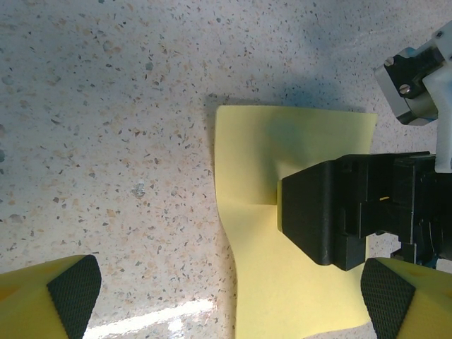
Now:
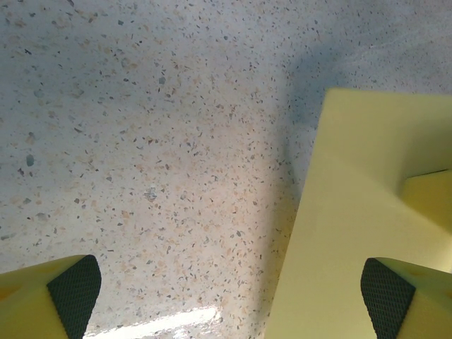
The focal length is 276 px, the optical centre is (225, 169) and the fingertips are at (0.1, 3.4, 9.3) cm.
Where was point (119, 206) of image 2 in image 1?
[104, 204]
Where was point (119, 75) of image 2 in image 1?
[101, 60]
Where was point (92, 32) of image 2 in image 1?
[69, 10]
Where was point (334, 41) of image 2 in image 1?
[333, 25]
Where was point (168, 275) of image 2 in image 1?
[159, 276]
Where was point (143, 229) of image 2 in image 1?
[131, 228]
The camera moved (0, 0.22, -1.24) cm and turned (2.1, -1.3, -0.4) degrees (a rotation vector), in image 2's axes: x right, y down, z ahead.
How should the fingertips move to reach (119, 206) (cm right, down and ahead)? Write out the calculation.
In image 1: (104, 204)
Lens distortion: small
Corrected for the turn = (104, 204) rotated by (-2.1, 1.3, 0.4) degrees = (111, 213)
Disparity in x = 111 - 119 = -8 px, too small to triangulate
Depth by eye ~ 15.7 cm
Right of the camera = (x - centre x) * depth / focal length = (119 - 225) * 15.7 / 276 = -6.0 cm
Down from the camera = (y - centre y) * depth / focal length = (206 - 169) * 15.7 / 276 = 2.1 cm
From the fingertips = (right, down, depth) - fingertips = (-6.0, 2.1, 15.7) - (0.1, 3.4, 9.3) = (-6.1, -1.3, 6.4) cm
Is that point where the fingertips would close? no
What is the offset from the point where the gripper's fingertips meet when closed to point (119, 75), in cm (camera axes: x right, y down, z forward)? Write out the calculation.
In image 1: (101, 60)
Lens distortion: small
Corrected for the turn = (101, 60) rotated by (-2.1, 1.3, 0.4) degrees = (111, 72)
Disparity in x = 111 - 119 = -8 px, too small to triangulate
Depth by eye ~ 15.9 cm
Right of the camera = (x - centre x) * depth / focal length = (119 - 225) * 15.9 / 276 = -6.1 cm
Down from the camera = (y - centre y) * depth / focal length = (75 - 169) * 15.9 / 276 = -5.4 cm
From the fingertips = (right, down, depth) - fingertips = (-6.1, -5.4, 15.9) - (0.1, 3.4, 9.3) = (-6.2, -8.8, 6.6) cm
Is that point where the fingertips would close? no
